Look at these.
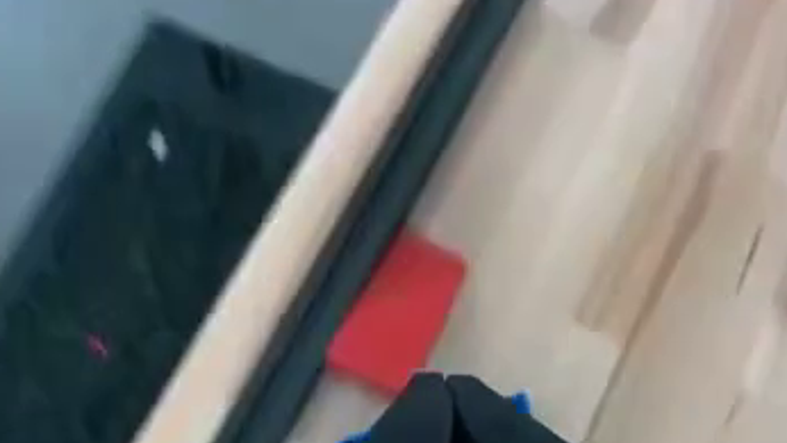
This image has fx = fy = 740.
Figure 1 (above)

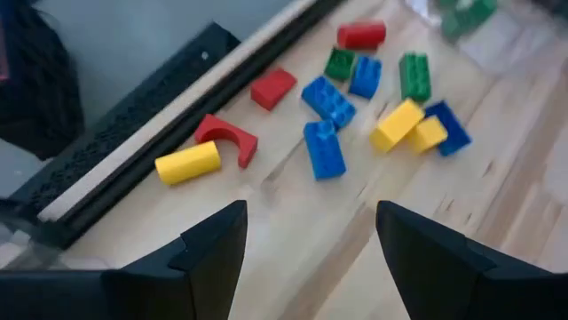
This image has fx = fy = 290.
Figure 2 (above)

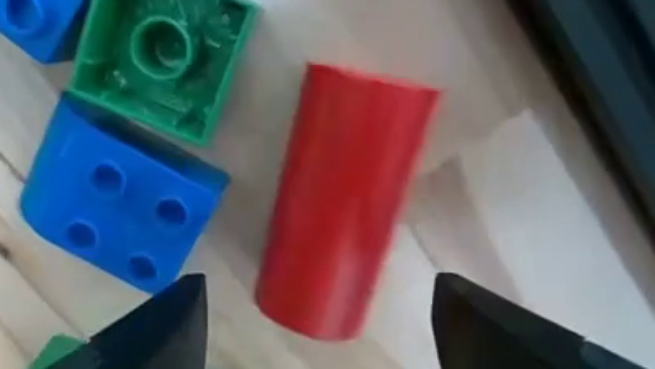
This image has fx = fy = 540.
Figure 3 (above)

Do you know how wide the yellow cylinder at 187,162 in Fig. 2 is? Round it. 0.03 m
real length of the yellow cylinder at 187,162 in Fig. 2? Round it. 0.06 m
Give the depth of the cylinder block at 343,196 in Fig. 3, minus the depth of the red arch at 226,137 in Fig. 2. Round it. -0.21 m
